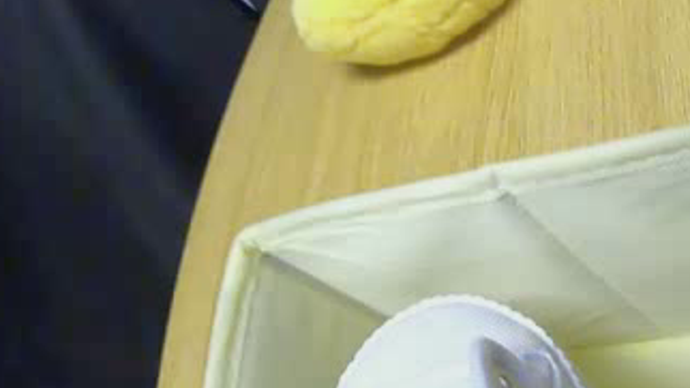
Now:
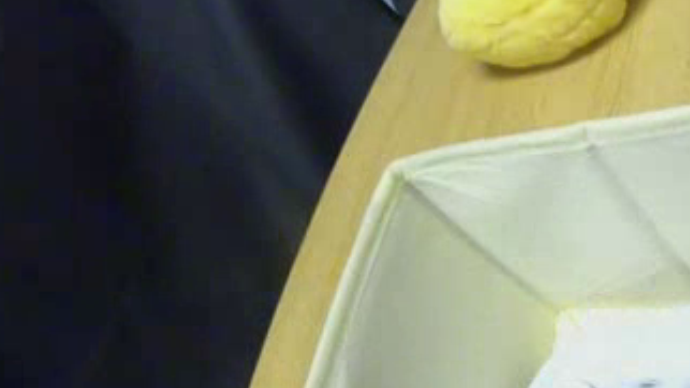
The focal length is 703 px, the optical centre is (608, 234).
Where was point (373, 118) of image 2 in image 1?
[236, 134]
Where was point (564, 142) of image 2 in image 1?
[468, 192]
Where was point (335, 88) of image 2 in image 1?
[193, 101]
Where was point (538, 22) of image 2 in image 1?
[409, 11]
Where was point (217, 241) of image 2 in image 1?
[93, 281]
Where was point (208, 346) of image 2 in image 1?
out of view
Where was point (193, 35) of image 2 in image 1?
[39, 59]
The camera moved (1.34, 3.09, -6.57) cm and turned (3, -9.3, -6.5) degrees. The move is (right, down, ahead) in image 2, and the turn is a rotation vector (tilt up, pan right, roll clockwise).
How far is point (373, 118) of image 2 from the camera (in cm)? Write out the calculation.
In image 1: (236, 134)
Lens distortion: too large to triangulate
Depth by eye: about 65.4 cm
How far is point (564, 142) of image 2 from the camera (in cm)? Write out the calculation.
In image 1: (468, 192)
Lens distortion: too large to triangulate
Depth by eye: about 25.2 cm
